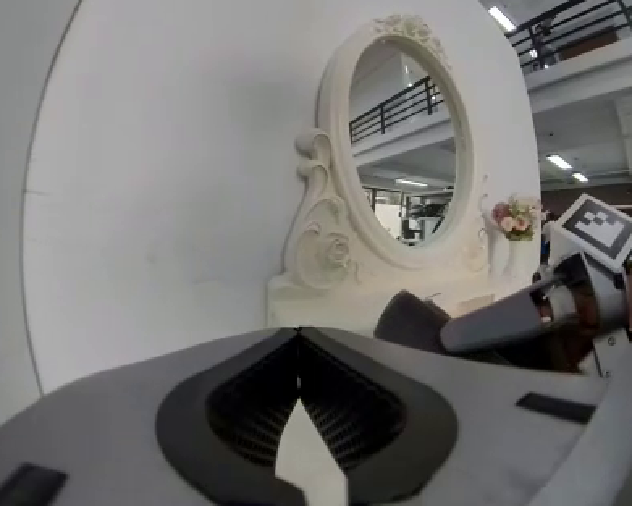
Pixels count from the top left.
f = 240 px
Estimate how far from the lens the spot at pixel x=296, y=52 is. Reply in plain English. The depth at the spot at pixel x=296, y=52 is 42.3 cm.
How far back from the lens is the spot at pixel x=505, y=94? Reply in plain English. The spot at pixel x=505, y=94 has a depth from the camera of 80.9 cm.
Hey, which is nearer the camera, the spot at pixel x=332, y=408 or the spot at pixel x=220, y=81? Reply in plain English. For the spot at pixel x=332, y=408 versus the spot at pixel x=220, y=81, closer to the camera is the spot at pixel x=332, y=408.
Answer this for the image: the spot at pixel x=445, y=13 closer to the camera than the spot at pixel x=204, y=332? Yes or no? no
